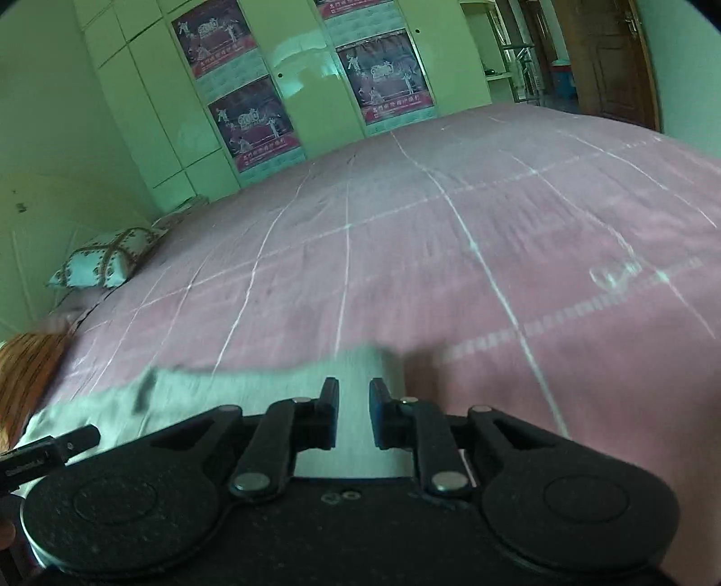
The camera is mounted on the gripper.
| the pants located at 253,383 to pixel 288,535 dist (inches) | 10.6 |
| camera depth of the pants located at 253,383 (inches) | 11.7 |
| pixel 275,330 depth (from camera) (inches) | 14.3 |
| distance pixel 587,329 to pixel 268,327 (inches) | 12.4 |
